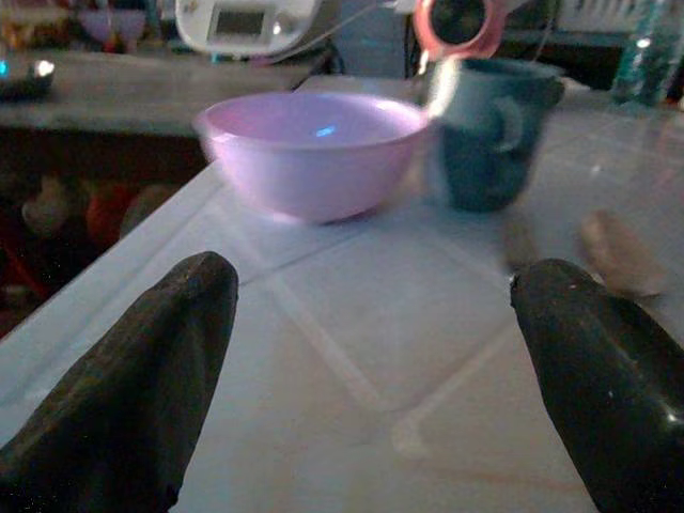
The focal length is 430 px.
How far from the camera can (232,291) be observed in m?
0.094

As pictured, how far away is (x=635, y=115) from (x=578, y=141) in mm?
167

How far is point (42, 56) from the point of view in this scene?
0.897m

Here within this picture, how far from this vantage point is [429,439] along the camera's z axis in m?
0.137

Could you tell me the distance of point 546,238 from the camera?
0.836ft

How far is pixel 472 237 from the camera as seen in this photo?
0.799ft

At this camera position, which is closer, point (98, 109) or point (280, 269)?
point (280, 269)

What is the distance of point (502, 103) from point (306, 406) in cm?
19.1

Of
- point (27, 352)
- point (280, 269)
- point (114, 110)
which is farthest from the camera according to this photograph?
point (114, 110)

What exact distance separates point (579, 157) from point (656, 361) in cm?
38.8

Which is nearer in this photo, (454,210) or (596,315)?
(596,315)

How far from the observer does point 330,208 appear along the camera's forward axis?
0.236m

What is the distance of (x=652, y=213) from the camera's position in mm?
292

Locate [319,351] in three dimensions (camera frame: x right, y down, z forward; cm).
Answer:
(-0.9, 4.0, 17.0)

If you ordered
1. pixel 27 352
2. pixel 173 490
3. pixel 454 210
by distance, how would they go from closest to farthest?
pixel 173 490 < pixel 27 352 < pixel 454 210

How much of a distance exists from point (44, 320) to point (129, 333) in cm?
15.6

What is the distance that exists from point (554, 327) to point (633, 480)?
27mm

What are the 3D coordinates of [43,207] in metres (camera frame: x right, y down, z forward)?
(-0.736, -0.102, 1.071)

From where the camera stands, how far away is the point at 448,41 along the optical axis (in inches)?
26.07

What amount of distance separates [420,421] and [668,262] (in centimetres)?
18.4

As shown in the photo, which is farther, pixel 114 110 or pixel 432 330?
pixel 114 110

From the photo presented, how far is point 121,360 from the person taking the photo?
6.1cm

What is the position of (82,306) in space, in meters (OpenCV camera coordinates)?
(-0.117, 0.026, 0.196)
